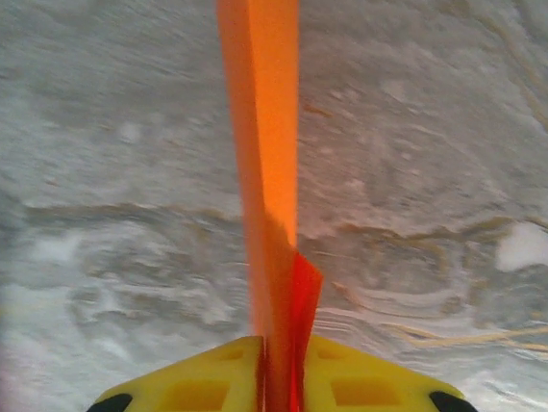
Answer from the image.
[request] how about point column 231, row 33, is it farther than 20 in from the camera
(yes/no)
[reply] No
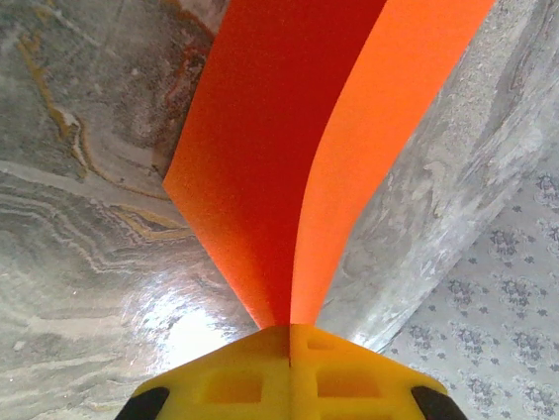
[request] how about point column 119, row 272, is it farther than 2 in from the camera
(yes/no)
[reply] Yes
